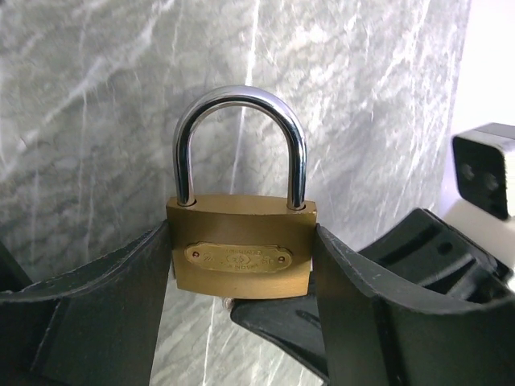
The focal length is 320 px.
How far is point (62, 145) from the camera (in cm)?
11.4
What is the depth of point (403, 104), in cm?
32.3
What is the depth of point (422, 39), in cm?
32.1
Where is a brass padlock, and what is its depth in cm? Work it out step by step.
Position in the image: (240, 257)
Edge pixels: (177, 192), (303, 192)
Apparent span = 303 - 177 = 126 px
Actual span: about 5.4 cm
Depth = focal length * actual span / apparent span = 320 * 5.4 / 126 = 13.7 cm
